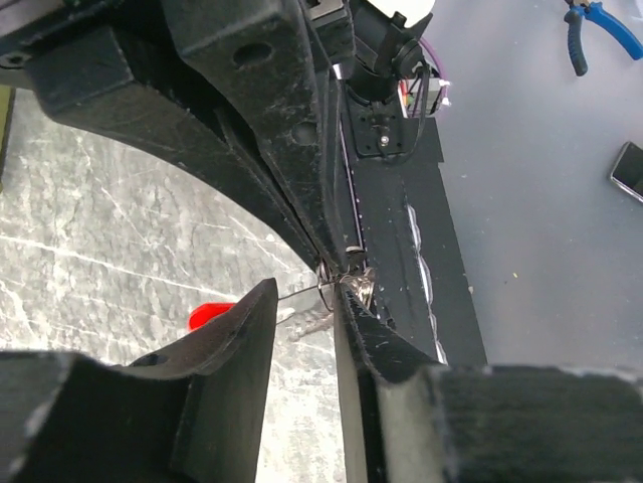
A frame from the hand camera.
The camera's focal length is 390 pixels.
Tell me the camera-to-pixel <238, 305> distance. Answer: about 0.116 m
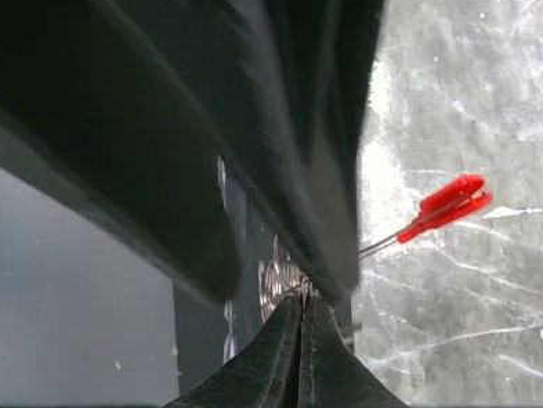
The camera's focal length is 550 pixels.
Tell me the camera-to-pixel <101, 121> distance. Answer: about 0.101 m
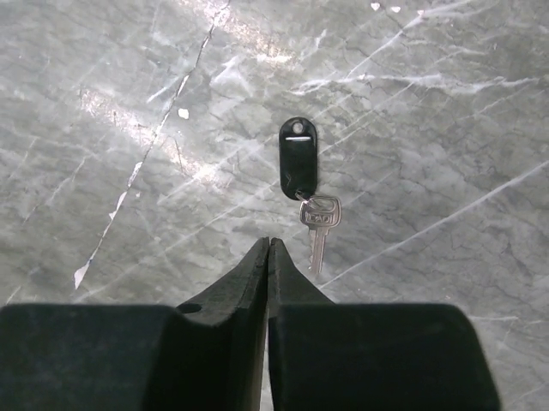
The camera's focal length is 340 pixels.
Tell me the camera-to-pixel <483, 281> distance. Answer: about 0.211 m
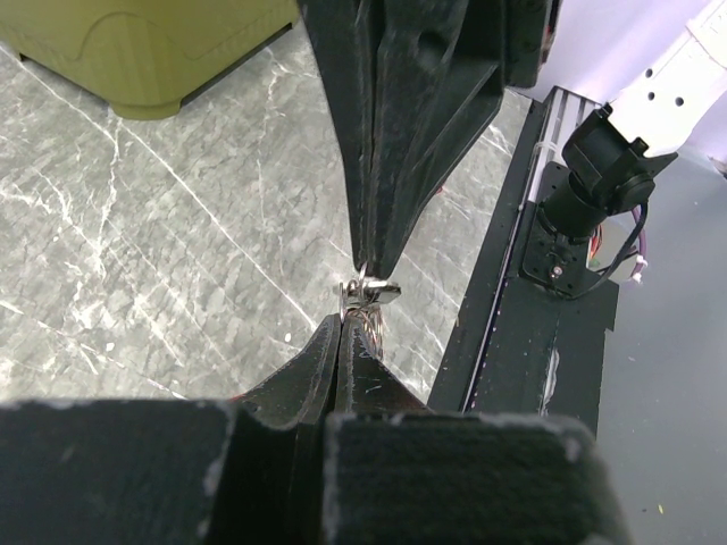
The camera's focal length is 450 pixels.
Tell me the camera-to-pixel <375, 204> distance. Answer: about 0.136 m
